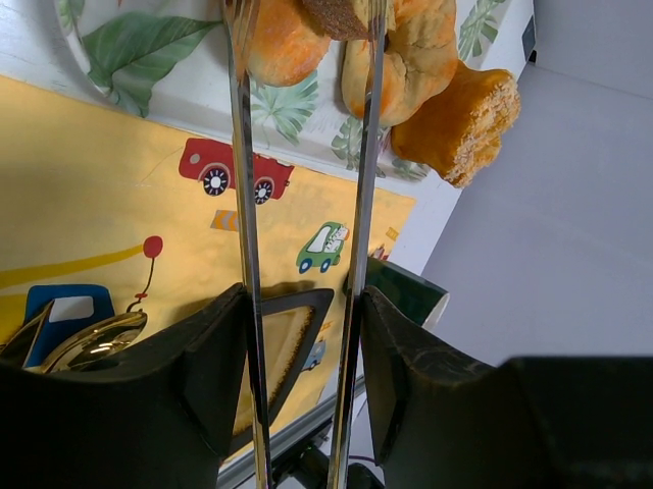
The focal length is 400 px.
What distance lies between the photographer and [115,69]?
16.8 cm

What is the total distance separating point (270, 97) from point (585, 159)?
27.67 inches

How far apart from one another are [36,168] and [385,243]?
436 millimetres

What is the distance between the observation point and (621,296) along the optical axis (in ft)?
2.307

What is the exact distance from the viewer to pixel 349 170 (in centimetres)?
37.0

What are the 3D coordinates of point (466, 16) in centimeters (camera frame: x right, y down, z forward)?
(15.0, -23.5, 40.2)

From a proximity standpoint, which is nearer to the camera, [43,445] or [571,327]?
[43,445]

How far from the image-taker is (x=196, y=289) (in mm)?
281

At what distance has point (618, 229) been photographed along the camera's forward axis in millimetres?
701

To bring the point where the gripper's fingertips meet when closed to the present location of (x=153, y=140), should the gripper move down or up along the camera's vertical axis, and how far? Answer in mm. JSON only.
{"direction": "up", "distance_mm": 71}

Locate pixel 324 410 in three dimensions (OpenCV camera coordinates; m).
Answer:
(0.011, 0.289, 0.712)

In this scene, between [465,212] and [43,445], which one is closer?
[43,445]

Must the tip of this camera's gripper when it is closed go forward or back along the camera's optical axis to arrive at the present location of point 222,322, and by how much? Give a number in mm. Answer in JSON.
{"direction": "back", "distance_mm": 41}

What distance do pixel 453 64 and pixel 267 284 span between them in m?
0.232

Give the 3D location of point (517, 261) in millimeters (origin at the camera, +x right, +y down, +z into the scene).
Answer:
(392, 26, 785)

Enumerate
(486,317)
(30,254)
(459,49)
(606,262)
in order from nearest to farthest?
(30,254), (459,49), (606,262), (486,317)

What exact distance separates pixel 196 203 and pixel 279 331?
0.199 metres

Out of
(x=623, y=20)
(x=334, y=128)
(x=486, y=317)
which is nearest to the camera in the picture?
(x=334, y=128)

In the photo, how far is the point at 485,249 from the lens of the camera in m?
0.813

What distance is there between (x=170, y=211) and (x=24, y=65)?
0.099 m

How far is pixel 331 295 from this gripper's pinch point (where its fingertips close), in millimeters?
277

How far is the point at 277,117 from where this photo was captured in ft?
0.849

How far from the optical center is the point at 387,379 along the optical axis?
87 millimetres

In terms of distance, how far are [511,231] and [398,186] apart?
0.412 meters

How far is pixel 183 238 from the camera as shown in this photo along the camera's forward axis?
0.248 m

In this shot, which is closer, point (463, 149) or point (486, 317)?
point (463, 149)

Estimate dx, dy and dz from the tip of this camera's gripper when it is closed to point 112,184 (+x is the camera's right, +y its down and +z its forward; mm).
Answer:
(-95, -48, 44)
